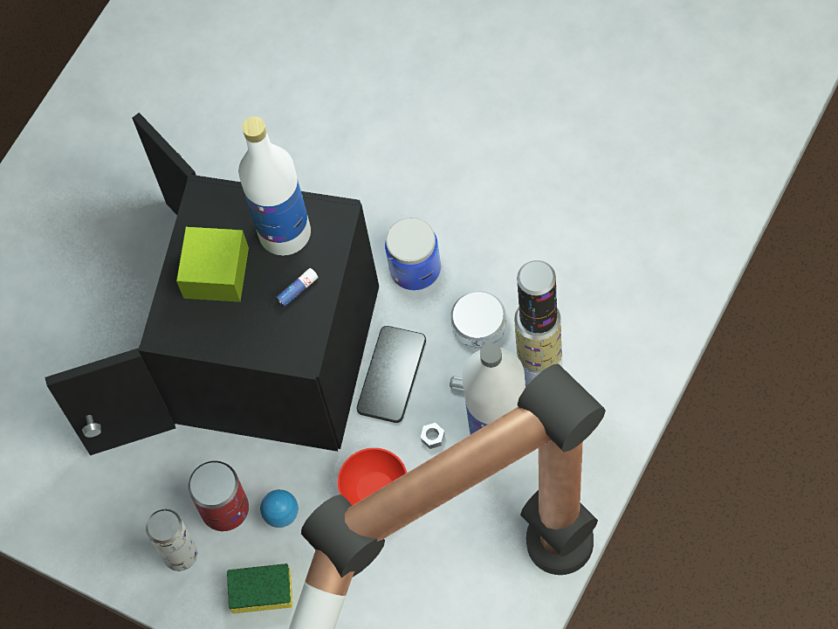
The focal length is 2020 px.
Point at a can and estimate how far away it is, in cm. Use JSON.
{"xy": [537, 296], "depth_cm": 273.7}
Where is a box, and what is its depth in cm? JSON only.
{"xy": [212, 264], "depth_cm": 283.4}
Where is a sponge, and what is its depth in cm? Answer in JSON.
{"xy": [259, 588], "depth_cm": 294.9}
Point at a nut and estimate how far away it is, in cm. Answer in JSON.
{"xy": [431, 429], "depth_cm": 305.5}
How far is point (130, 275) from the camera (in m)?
3.216
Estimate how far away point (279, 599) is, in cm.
293.9
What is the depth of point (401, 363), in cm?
310.7
